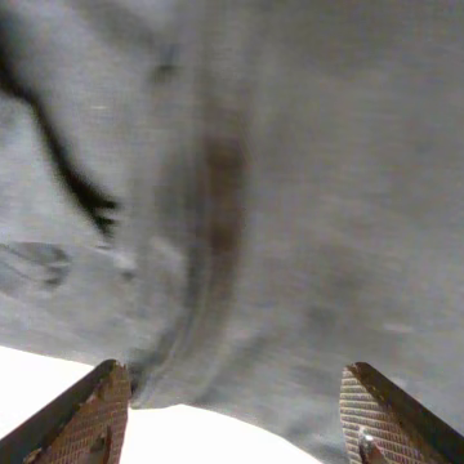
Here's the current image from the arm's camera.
Q1. Work out how much the end effector should move sideways and vertically to point at the dark fabric at (367, 160). Give it in centimetres. Round it. Say it as you would aloud.
A1. Right five centimetres; up three centimetres

Q2. Given the gripper's current pointing direction, how far ahead of the fingertips is the dark fabric at (367, 160) (centimetres)? Round it. Say it as you would aloud.
A2. Seven centimetres

